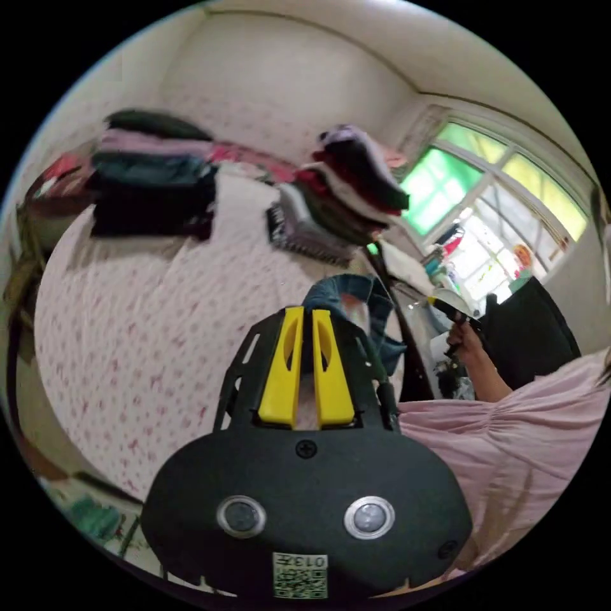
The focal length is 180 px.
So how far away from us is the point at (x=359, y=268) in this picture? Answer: Roughly 0.461 m.
